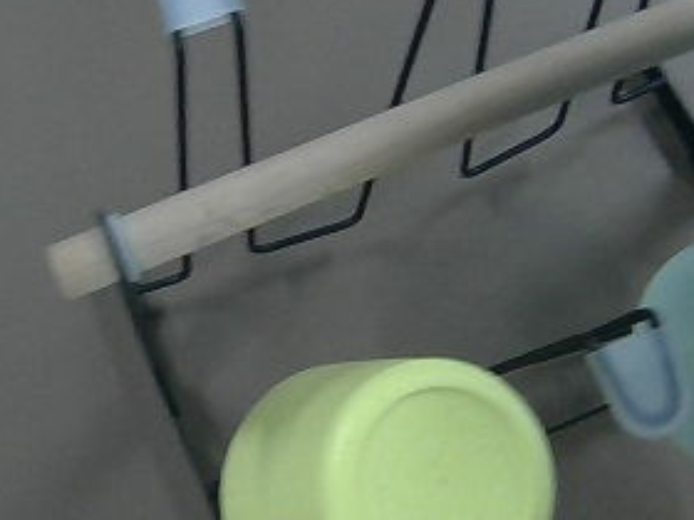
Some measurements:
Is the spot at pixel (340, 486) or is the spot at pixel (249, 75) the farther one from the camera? The spot at pixel (249, 75)
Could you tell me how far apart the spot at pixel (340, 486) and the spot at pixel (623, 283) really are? 219 mm
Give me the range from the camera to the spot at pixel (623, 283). 452 mm
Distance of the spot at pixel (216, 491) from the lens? 415 mm
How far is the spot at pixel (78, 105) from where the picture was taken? 462 mm
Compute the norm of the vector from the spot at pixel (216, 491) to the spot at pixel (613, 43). 218 mm
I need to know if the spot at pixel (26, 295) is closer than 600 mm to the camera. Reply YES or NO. YES
